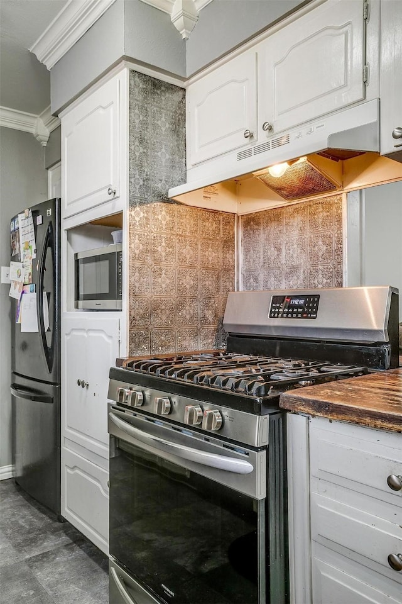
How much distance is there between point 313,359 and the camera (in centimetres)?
164

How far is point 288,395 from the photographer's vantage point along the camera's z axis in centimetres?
106

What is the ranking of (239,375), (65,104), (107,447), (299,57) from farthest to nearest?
(65,104)
(107,447)
(299,57)
(239,375)

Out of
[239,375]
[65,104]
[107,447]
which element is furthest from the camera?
[65,104]

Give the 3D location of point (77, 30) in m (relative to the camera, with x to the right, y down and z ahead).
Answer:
(-0.58, -1.27, 2.05)

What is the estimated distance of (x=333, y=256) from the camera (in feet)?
5.79

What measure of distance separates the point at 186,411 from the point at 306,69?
1184 mm

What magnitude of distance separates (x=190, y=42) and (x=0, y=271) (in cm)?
198

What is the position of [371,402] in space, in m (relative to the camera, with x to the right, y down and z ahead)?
(0.37, 0.22, 0.95)

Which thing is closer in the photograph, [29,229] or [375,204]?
[375,204]

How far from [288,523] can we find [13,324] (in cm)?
230

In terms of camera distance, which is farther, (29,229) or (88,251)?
(29,229)

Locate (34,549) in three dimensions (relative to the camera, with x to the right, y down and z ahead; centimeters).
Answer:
(-79, 117, 207)

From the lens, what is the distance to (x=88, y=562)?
1966 millimetres

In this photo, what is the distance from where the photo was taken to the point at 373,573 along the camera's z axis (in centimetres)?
92

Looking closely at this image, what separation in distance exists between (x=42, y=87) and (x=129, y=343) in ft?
6.27

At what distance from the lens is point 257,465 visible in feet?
3.51

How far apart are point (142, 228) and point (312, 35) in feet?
3.06

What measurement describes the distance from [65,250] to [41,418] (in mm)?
945

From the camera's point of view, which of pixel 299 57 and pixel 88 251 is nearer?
pixel 299 57

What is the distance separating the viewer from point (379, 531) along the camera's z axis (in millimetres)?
903

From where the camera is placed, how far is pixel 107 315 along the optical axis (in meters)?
1.91

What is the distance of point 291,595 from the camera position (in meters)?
1.09
